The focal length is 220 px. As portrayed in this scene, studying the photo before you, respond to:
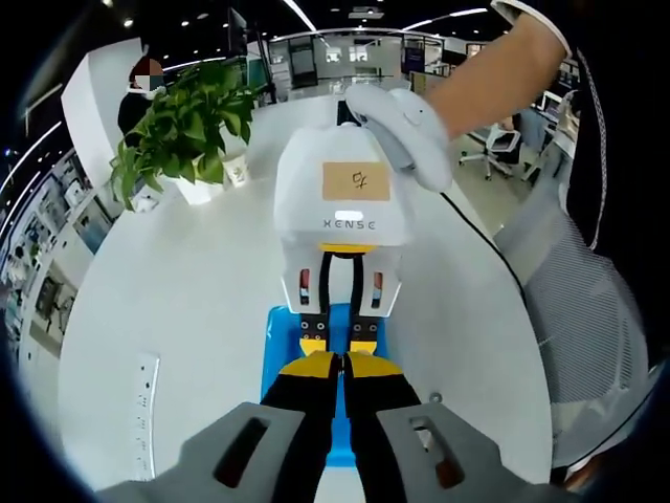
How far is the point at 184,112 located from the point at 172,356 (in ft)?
1.362

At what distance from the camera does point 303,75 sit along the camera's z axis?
403.1 cm

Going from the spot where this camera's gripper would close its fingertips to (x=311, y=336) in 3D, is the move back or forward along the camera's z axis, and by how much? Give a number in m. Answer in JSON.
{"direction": "forward", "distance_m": 0.045}

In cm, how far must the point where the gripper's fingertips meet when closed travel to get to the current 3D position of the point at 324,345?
5.0

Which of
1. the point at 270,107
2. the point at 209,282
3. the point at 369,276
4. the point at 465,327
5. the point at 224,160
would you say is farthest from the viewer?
the point at 270,107

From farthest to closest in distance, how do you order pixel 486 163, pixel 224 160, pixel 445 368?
1. pixel 486 163
2. pixel 224 160
3. pixel 445 368

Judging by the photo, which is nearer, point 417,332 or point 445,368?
point 445,368

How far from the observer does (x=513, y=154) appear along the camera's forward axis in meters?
1.572

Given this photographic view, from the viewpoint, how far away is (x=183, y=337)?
258mm

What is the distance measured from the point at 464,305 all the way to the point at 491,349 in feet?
0.246

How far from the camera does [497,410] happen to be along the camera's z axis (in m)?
0.164

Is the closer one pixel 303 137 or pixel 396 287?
pixel 303 137

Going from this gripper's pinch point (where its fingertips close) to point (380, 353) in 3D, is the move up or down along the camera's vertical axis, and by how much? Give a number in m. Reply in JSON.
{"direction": "down", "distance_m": 0.044}

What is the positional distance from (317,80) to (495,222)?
5142 mm

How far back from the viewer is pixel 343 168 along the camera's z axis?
0.267 ft

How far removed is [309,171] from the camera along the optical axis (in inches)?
3.29

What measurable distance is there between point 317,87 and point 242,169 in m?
5.131

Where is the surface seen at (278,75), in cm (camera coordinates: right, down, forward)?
(-144.6, -423.0, 388.9)

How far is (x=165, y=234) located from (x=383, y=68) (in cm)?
563.6

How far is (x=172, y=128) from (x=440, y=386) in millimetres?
575

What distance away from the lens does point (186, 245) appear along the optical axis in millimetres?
387

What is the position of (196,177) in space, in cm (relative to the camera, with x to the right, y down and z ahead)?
(-30.5, -16.1, 38.0)

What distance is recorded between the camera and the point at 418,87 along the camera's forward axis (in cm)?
376.4

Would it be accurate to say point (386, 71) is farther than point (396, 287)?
Yes

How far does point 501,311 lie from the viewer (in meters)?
0.247

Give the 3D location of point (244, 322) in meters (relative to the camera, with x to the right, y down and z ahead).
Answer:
(-0.132, 0.095, 0.276)

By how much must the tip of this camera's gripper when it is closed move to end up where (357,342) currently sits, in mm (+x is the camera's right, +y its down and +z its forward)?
(10, 10, 45)
